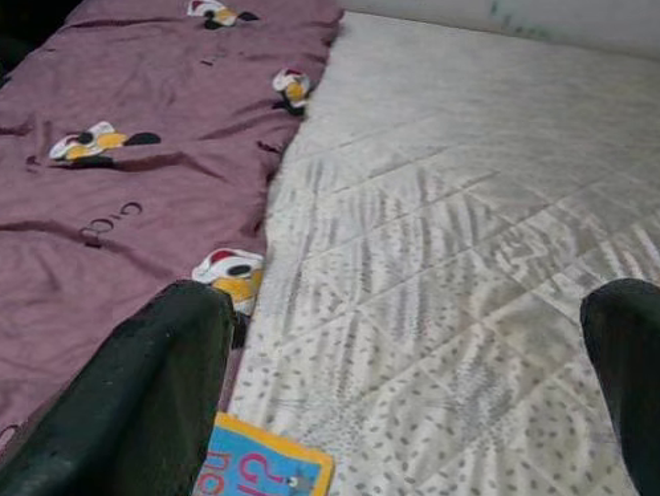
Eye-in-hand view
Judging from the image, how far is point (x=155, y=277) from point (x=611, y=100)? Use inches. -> 38.4
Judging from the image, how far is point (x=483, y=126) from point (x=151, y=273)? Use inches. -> 24.7
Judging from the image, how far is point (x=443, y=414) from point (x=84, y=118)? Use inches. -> 25.4
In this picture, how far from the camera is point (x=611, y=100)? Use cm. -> 108.4
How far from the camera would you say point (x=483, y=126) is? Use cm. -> 93.8
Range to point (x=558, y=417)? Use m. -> 0.502
